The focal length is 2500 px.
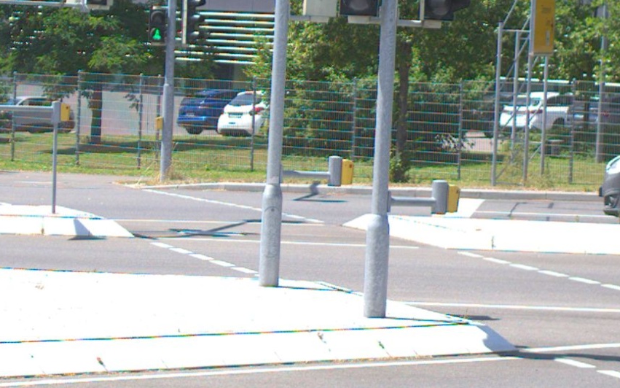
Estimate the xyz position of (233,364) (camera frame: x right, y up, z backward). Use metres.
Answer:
(-0.47, -1.03, -15.27)

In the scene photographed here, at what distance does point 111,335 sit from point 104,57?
47266mm

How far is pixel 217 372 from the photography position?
1511cm

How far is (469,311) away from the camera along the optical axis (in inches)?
804

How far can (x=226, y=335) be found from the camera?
51.8 feet

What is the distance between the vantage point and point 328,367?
15643 millimetres

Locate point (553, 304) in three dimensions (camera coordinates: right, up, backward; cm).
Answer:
(206, -93, -2126)

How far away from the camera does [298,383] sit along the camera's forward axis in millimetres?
14594

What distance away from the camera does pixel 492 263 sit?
994 inches

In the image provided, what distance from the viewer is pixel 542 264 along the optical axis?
2538 cm

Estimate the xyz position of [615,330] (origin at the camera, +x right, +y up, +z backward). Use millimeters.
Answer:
(2342, -1039, -19300)

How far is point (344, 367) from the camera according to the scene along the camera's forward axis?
1568 cm

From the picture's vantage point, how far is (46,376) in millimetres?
14123
